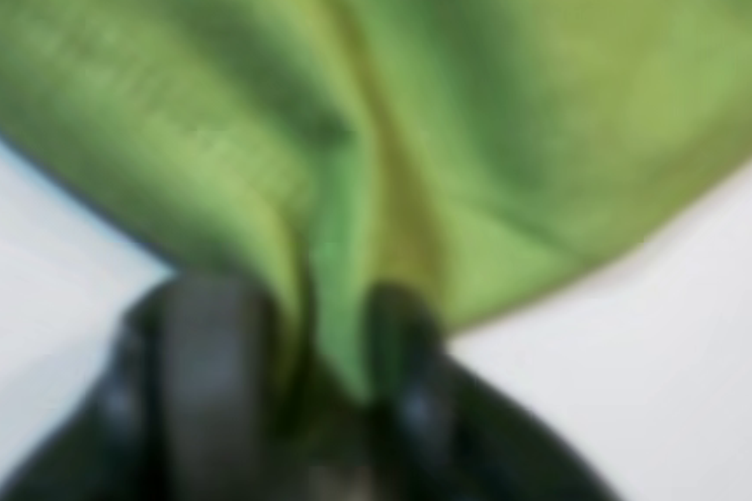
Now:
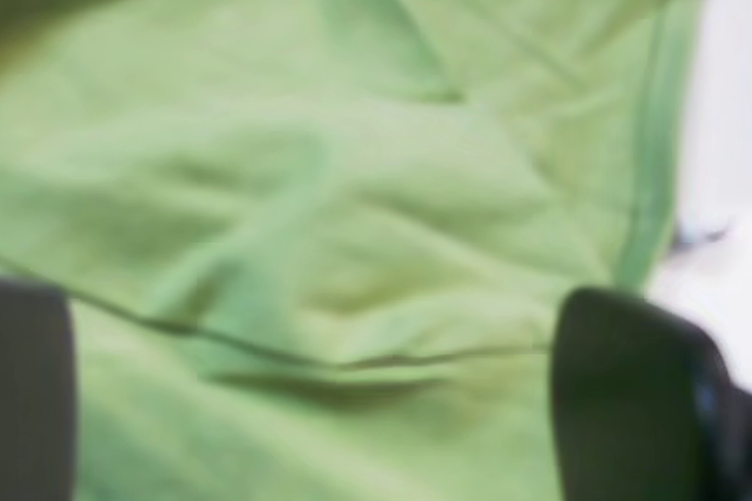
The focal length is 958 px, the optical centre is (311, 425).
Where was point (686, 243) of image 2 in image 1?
out of view
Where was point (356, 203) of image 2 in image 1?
out of view
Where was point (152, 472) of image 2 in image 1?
out of view
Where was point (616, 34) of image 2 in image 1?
out of view
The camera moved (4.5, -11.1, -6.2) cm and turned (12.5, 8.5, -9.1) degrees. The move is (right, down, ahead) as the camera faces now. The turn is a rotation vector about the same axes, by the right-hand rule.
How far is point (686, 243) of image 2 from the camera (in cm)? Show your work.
Match in image 1: out of view, so can't triangulate
Depth by eye ≈ 21.9 cm
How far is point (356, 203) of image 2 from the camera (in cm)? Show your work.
Match in image 1: out of view, so can't triangulate
Depth by eye ≈ 19.6 cm
